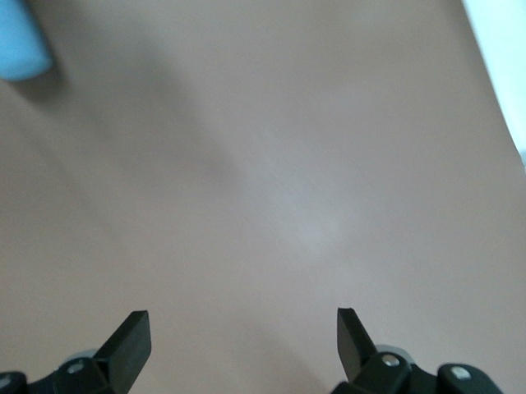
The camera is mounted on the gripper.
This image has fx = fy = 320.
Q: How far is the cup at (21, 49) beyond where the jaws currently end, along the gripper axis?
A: Still 19.5 cm.
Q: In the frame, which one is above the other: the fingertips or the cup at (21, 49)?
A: In the frame, the cup at (21, 49) is above the fingertips.
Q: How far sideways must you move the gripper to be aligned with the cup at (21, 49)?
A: From here, 24.4 cm left.
